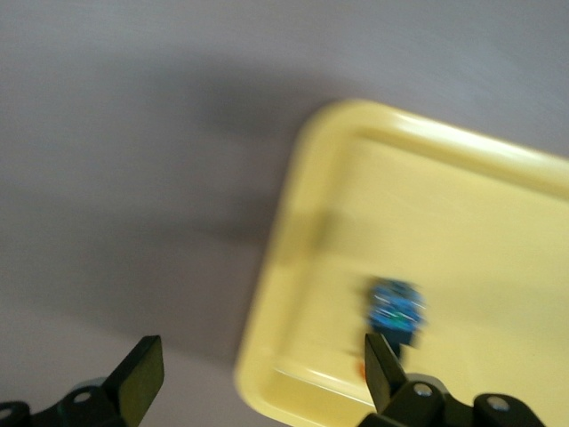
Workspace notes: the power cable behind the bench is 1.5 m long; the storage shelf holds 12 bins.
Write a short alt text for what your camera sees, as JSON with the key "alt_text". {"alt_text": "A small blue object in a yellow tray on a grey surface, with dark gripper fingers at the bottom of the view"}
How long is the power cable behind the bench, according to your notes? The power cable behind the bench is 1.5 m long.
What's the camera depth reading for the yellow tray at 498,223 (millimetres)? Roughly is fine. 235 mm.
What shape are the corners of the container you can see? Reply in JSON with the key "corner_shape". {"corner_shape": "rounded"}
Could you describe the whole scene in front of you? A shallow yellow tray with rounded corners lies on a plain grey surface, partly out of view on the right. A small, blurry object in blue and black is in the tray, near one of my two dark gripper fingers. Soft shadows fall across the surface to the left.
